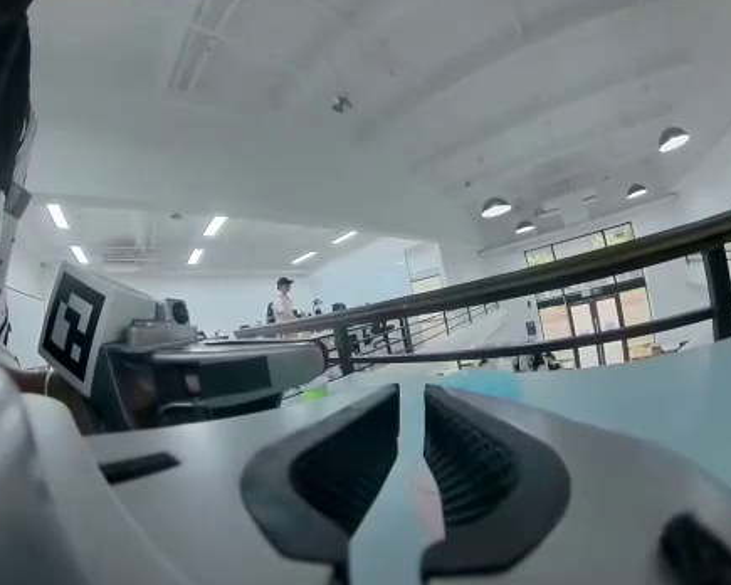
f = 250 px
[request] Range to the spot at 499,123?
[1] 352 cm [2] 106 cm [3] 643 cm [4] 193 cm
[reply] 1
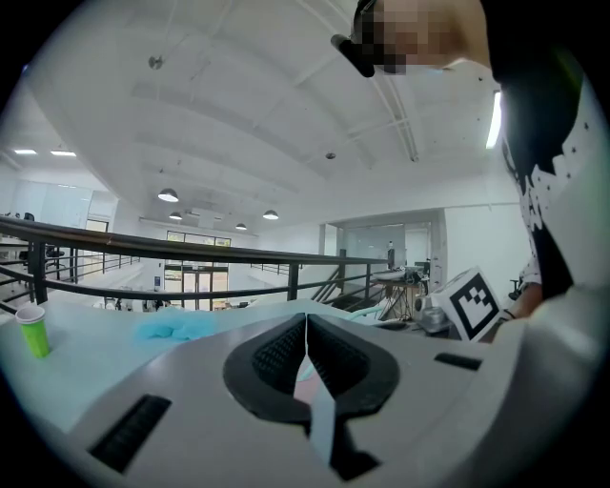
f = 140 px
[request] Range to the spot at 391,121?
[1] 213 cm [2] 116 cm
[reply] 1
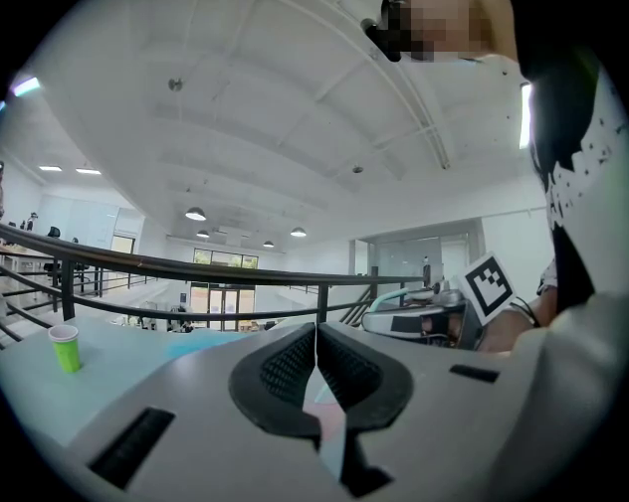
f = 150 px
[request] Range to the spot at 386,195?
[1] 190 cm [2] 397 cm
[reply] 2
